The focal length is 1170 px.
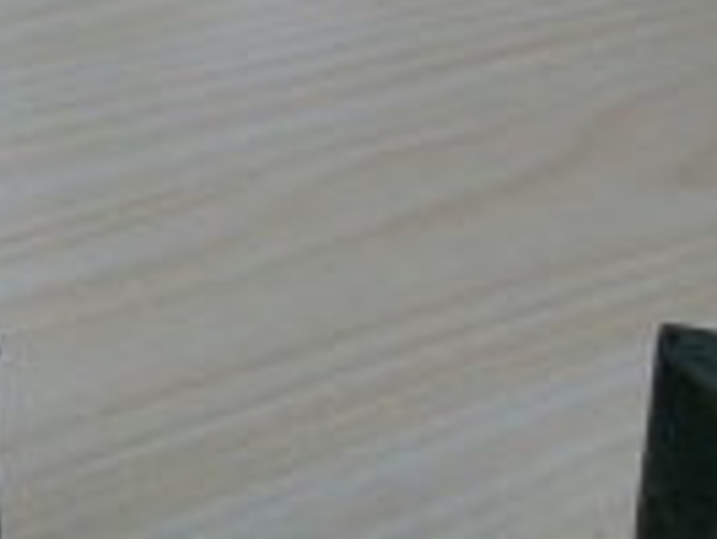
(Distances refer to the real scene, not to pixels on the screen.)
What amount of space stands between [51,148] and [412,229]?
2.58 inches

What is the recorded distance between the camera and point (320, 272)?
191 mm

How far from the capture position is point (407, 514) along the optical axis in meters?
0.15

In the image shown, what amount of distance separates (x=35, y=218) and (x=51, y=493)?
5.8cm

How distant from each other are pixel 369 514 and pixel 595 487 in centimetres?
3.3

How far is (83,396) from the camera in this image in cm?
16.2

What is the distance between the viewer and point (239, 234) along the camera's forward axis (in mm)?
195

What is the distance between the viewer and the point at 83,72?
0.23m

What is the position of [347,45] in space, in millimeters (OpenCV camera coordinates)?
(-3, -47, 249)

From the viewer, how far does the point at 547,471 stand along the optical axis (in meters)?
0.17

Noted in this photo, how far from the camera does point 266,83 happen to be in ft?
0.77

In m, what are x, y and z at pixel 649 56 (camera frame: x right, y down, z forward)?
(0.062, -0.046, 0.265)

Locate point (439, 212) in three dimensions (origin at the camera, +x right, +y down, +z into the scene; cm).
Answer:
(1.3, -1.0, 20.9)

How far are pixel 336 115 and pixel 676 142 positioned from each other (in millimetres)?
67

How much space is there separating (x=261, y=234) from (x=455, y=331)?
0.120 ft

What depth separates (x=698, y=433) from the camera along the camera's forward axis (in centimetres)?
9.4

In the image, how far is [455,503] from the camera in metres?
0.16
